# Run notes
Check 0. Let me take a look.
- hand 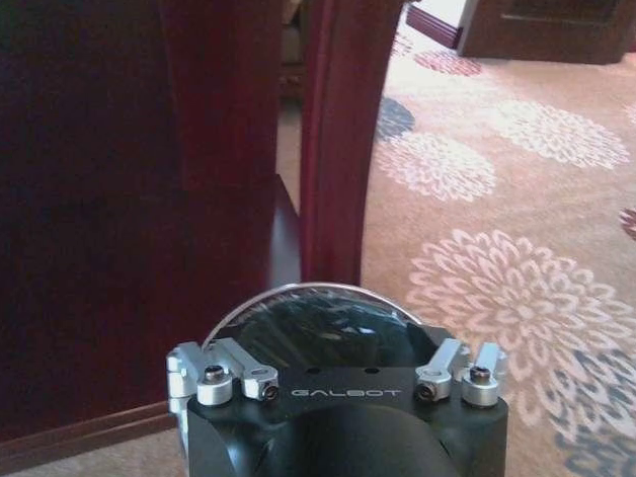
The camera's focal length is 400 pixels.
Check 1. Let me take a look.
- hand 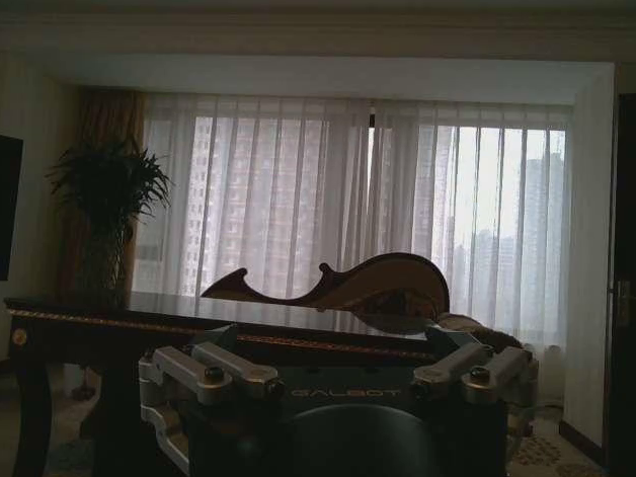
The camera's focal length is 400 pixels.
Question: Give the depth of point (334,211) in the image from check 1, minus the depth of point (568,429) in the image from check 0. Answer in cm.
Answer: 269.2 centimetres

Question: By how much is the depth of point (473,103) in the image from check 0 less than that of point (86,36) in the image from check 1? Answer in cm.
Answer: 116.5 centimetres

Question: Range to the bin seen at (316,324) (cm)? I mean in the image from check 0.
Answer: about 38.5 centimetres

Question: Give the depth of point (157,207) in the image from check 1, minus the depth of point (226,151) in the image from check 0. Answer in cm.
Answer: 265.2 centimetres

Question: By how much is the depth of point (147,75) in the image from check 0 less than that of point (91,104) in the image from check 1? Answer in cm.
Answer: 269.7 centimetres

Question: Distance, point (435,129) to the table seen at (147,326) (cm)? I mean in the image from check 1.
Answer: about 287.7 centimetres

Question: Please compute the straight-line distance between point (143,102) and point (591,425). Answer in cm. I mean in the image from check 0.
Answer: about 82.2 centimetres

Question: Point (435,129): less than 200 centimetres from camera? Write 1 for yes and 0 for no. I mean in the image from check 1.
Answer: 0

